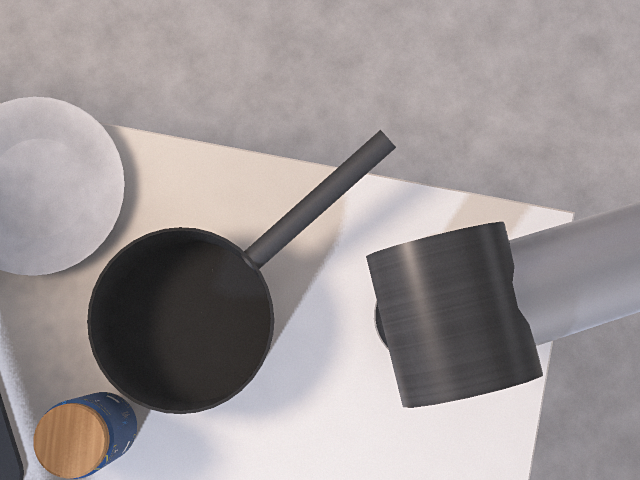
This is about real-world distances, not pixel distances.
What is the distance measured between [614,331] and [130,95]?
0.909m

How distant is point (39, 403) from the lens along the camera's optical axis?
1.069m

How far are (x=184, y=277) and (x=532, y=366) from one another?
62.0cm

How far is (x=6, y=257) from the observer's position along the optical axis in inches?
41.92

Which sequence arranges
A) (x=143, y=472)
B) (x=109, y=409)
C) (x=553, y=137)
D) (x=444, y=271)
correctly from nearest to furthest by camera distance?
1. (x=444, y=271)
2. (x=109, y=409)
3. (x=143, y=472)
4. (x=553, y=137)

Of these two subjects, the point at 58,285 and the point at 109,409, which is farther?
the point at 58,285

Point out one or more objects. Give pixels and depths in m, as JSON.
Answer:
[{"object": "pot", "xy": [199, 303], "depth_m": 1.076}]

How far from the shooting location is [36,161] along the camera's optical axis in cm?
108.7

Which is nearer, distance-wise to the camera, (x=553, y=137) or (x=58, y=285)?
(x=58, y=285)

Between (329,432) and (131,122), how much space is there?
919 millimetres

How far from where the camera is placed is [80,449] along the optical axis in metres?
0.915

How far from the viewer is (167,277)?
42.44 inches

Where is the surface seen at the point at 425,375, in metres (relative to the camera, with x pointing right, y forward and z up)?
(0.049, 0.499, -0.063)

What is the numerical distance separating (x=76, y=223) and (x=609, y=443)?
3.534 ft

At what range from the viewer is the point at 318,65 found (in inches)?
72.69

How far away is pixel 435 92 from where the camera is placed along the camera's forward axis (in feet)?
6.051

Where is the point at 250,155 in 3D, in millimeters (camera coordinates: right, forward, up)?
(-70, 1094, 86)

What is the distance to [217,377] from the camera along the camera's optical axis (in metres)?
1.070
